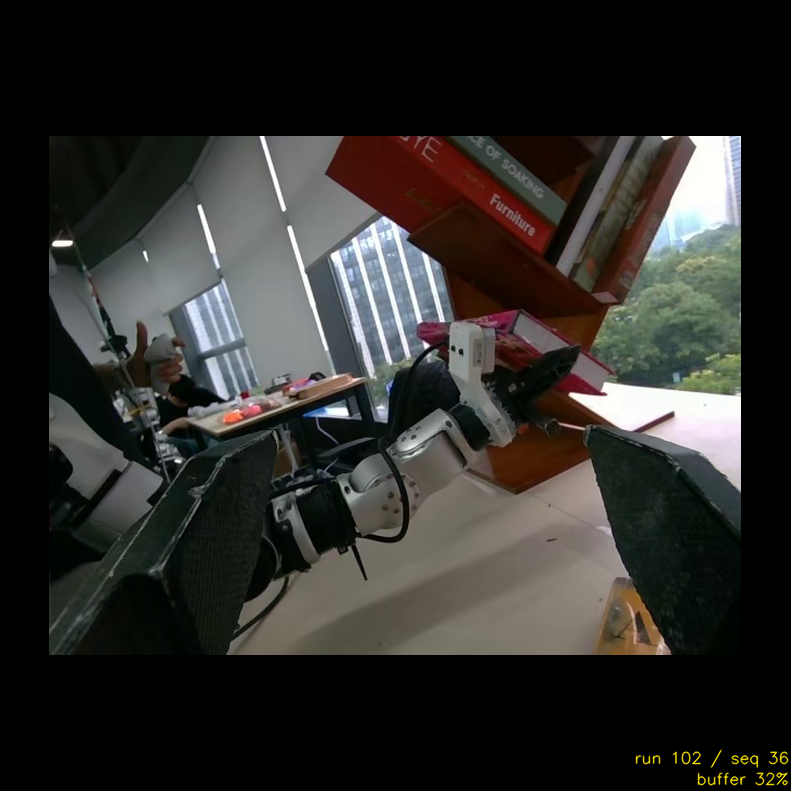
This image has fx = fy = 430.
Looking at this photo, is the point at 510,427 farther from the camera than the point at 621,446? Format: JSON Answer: {"result": true}
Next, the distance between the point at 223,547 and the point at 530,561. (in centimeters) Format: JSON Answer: {"result_cm": 36.7}
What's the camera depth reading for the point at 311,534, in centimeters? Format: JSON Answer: {"result_cm": 34.5}
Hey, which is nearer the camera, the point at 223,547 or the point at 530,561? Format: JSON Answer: {"result": "point at 223,547"}
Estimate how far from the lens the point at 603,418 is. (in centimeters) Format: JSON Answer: {"result_cm": 56.9}
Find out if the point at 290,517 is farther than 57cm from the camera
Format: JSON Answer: {"result": false}
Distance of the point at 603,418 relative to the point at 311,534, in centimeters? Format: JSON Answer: {"result_cm": 42.3}
